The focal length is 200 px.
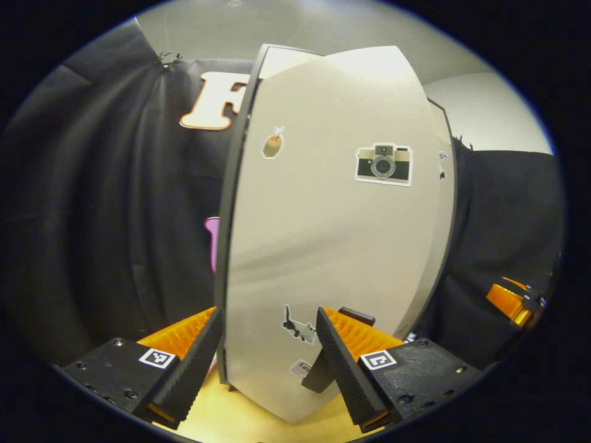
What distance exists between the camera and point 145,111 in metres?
0.518

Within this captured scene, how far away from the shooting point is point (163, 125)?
584mm

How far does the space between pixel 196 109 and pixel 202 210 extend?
1.574 ft

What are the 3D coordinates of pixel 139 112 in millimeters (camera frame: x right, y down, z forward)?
(-605, -512, 484)

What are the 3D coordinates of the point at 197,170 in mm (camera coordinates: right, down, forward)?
(-374, -227, 669)

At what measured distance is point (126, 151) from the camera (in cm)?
49.6

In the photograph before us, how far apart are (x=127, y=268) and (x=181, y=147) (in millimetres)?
624

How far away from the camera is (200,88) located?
578 millimetres

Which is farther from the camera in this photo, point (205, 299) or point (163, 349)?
point (205, 299)

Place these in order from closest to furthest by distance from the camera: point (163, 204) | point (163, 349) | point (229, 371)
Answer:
point (163, 349) < point (229, 371) < point (163, 204)

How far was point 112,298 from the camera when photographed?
1.468 feet

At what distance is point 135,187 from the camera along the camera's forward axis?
1.957ft

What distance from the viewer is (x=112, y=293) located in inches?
17.90

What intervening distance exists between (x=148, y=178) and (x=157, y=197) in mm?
106

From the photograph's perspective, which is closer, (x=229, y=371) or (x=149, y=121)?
(x=229, y=371)

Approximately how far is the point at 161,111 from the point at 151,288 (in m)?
0.929

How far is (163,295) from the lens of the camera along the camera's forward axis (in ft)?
2.395

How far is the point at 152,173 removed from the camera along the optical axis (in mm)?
623

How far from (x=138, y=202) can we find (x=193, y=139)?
1.231ft

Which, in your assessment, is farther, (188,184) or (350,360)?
(188,184)

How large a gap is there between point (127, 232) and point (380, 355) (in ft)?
2.947

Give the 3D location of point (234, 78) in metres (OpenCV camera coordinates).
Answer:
(-0.227, -0.690, 0.590)

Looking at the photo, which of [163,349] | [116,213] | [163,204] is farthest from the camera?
[163,204]
